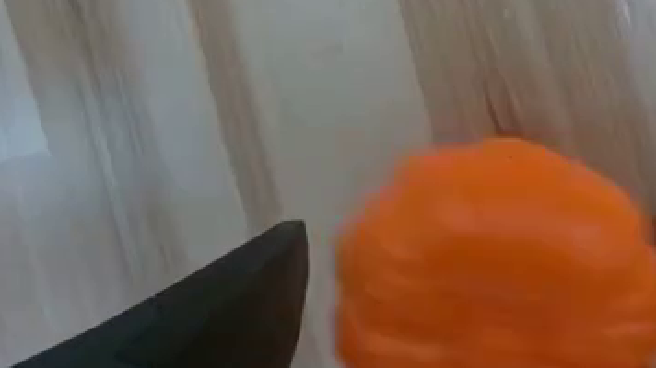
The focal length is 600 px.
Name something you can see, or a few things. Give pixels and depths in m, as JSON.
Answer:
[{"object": "orange fruit", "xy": [502, 297], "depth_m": 0.081}]

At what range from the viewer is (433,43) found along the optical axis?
11.1cm

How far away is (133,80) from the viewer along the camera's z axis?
13.6cm

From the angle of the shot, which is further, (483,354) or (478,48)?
(478,48)

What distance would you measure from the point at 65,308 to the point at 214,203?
1.91 inches

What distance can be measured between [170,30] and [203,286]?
0.224 feet

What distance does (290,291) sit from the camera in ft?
0.322

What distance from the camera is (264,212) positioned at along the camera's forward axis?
131mm

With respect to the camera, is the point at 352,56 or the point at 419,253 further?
the point at 352,56

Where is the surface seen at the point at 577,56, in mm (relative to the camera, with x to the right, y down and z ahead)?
(45, -23, 102)

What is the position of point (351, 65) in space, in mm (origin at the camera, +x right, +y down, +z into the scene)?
(5, -24, 118)

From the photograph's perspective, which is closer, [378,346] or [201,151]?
[378,346]

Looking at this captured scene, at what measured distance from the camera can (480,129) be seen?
0.365 feet

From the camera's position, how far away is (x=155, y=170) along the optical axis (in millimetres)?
138

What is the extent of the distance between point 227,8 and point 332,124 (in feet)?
0.106

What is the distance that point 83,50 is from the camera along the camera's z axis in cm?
13.9

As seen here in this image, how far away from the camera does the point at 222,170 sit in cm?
13.3

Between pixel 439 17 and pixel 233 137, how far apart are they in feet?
0.164
